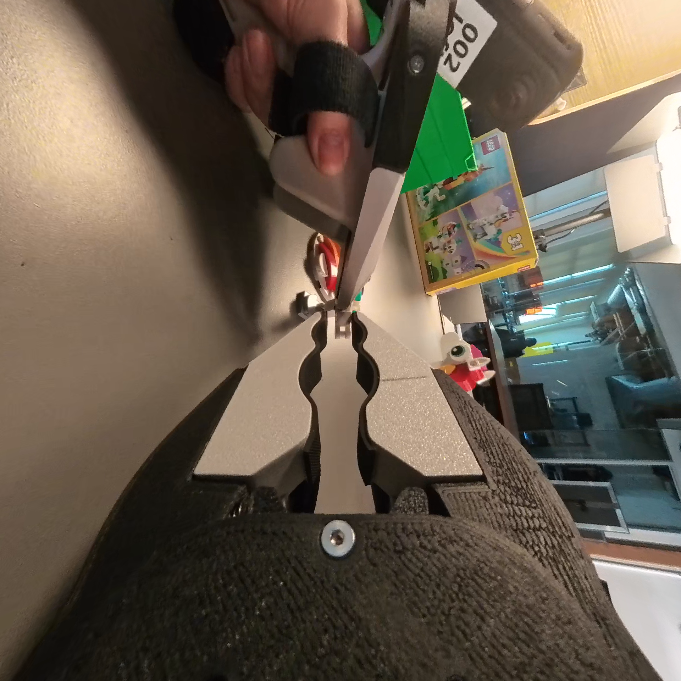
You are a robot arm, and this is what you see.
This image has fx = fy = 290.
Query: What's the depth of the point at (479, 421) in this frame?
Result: 7.7 cm
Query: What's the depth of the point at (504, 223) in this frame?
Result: 37.4 cm
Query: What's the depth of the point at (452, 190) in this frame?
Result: 41.0 cm
